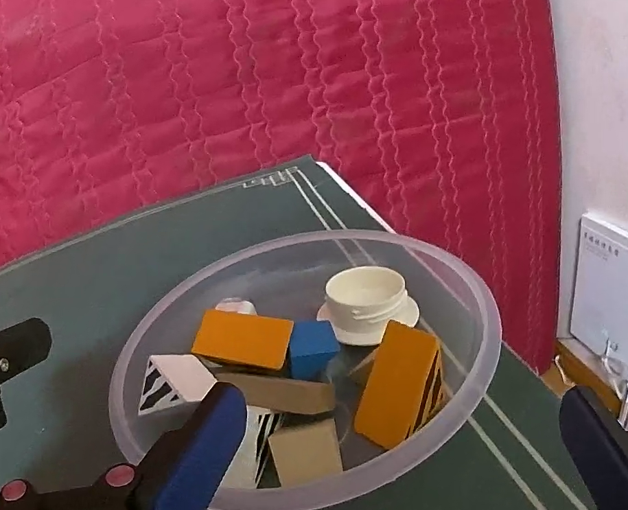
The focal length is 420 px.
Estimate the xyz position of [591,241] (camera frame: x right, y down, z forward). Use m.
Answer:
(0.569, -0.031, 0.739)

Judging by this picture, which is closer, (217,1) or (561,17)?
(217,1)

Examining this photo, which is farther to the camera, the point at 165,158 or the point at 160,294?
the point at 165,158

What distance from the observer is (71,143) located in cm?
58.0

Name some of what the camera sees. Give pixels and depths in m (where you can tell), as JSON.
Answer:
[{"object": "blue cube", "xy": [314, 345], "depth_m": 0.227}, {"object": "cream screw cap", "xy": [366, 304], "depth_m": 0.241}, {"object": "striped wedge", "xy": [169, 380], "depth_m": 0.195}, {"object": "clear plastic bowl", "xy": [303, 237]}]

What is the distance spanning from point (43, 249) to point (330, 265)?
550mm

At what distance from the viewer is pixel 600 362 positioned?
79.0 centimetres

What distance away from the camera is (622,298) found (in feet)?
2.228

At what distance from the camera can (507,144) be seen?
71.4 cm

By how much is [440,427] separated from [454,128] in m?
0.638

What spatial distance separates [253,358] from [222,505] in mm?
93

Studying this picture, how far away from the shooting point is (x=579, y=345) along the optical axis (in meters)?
0.863

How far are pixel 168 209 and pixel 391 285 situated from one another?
442 mm

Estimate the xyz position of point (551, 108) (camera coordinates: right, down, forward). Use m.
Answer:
(0.457, -0.300, 0.707)

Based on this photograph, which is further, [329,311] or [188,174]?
[188,174]

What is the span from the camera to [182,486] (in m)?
0.077

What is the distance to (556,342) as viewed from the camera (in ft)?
3.151

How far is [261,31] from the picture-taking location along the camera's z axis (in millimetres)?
575
